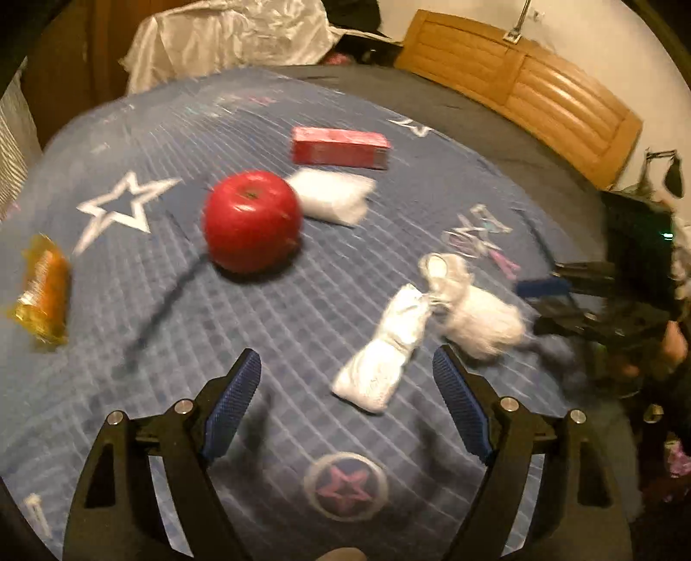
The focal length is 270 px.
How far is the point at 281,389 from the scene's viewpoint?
0.14m

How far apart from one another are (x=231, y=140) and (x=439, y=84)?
1374 millimetres

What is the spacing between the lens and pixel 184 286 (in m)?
0.16

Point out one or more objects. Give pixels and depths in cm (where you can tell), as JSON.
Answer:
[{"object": "wooden headboard", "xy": [540, 91]}, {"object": "red apple", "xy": [253, 220], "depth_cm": 15.8}, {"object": "red box", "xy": [339, 147], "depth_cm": 30.1}, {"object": "orange snack wrapper", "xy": [43, 289]}, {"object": "crumpled white wad", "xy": [385, 354], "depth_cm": 14.6}]

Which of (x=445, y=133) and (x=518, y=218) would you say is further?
(x=445, y=133)

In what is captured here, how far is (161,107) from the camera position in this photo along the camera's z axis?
0.41 metres

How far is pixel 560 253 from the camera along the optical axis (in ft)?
0.99

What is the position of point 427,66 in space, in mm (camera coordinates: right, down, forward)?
(473, -1311, 1121)

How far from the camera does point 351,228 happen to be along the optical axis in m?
0.23

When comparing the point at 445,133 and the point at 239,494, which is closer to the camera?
the point at 239,494

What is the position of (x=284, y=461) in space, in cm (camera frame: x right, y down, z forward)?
(-3.2, 8.9, 11.1)

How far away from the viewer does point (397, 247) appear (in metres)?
0.23

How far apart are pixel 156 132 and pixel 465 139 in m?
0.67

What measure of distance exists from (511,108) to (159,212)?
1.47 m

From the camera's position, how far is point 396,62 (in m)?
1.23

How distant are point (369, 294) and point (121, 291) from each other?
0.19 metres

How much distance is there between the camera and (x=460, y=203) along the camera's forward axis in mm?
310

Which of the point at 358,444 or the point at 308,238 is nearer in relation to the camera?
the point at 358,444
